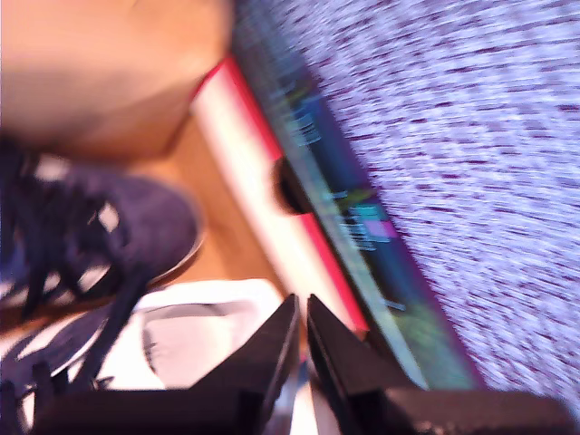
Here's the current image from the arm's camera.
Prompt: So how far is the surface at (556, 138) from the surface at (120, 267)?
(a) 0.062 metres
(b) 0.238 metres
(c) 0.121 metres
(d) 0.469 metres
Response: (b)

Prompt: How far are the surface at (480, 21) and the surface at (507, 33) from each other?
(a) 0.024 metres
(b) 0.014 metres
(c) 0.074 metres
(d) 0.042 metres
Response: (b)

Prompt: Estimate how far from the lens the surface at (556, 138) is.
(a) 0.190 metres
(b) 0.088 metres
Response: (a)

